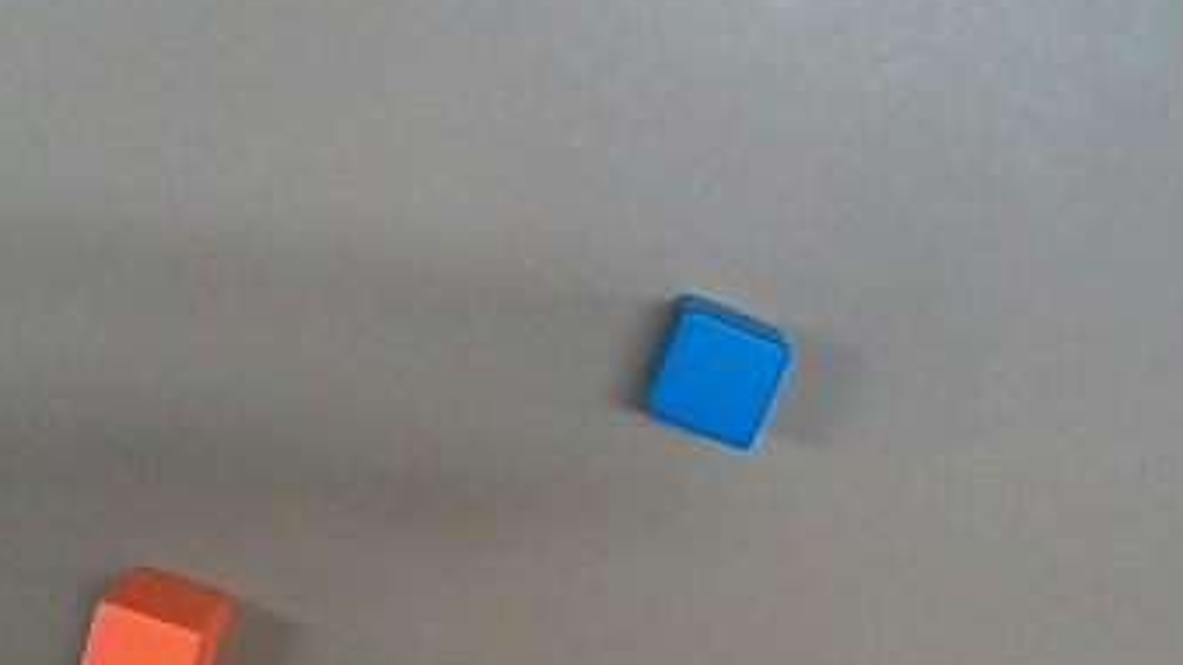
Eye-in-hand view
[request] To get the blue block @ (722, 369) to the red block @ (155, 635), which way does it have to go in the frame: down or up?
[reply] down
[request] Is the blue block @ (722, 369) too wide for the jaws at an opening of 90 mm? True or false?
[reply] false
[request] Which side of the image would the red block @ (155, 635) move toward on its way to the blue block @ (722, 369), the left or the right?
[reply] right
